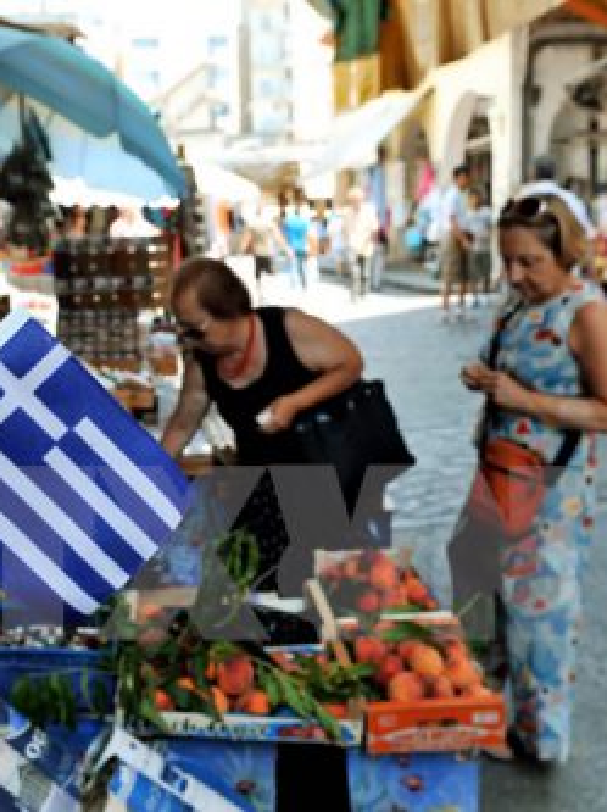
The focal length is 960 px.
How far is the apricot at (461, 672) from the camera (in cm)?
233.6
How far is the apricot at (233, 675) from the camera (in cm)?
229.3
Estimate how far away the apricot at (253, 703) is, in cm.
226.0
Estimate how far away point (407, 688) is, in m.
2.27
